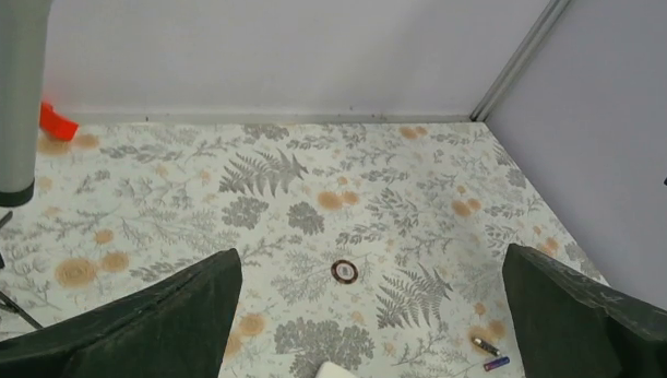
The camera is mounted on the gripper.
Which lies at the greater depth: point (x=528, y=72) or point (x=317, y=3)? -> point (x=528, y=72)
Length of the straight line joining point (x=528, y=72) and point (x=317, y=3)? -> ~542 mm
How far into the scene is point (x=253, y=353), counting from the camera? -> ~554 mm
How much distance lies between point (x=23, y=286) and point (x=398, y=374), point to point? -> ~439 mm
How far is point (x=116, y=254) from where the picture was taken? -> ~583 mm
